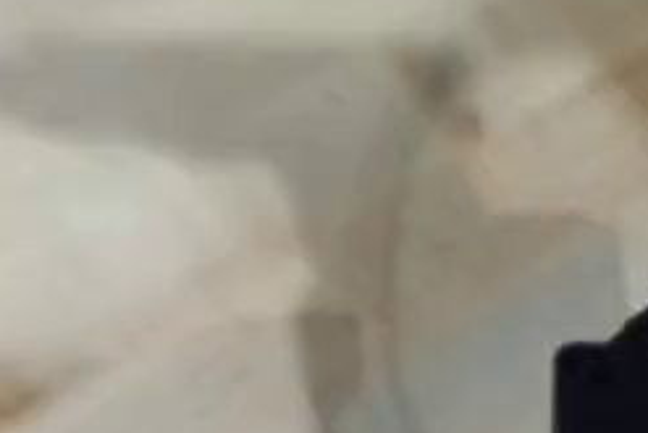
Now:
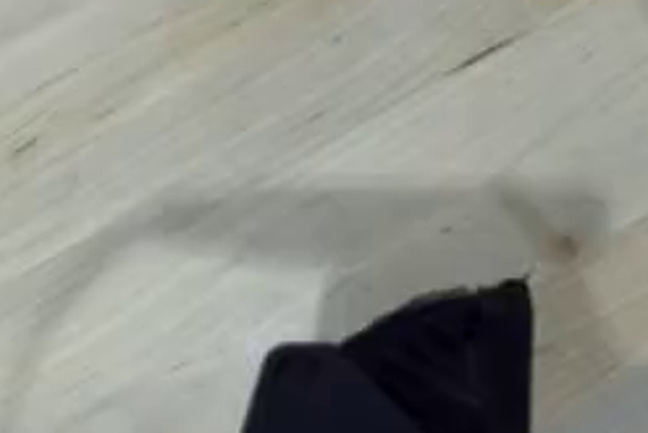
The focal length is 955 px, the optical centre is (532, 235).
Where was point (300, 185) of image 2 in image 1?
[151, 27]
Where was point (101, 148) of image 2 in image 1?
out of view
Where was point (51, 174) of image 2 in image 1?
out of view
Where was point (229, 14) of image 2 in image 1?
out of view
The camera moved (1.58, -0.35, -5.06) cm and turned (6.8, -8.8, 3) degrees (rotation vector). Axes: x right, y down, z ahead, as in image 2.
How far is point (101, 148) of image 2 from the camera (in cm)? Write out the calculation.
Same point in image 1: out of view, so can't triangulate
Estimated depth ≈ 35.9 cm
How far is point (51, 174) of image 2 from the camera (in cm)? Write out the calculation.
Same point in image 1: out of view, so can't triangulate
Estimated depth ≈ 35.4 cm
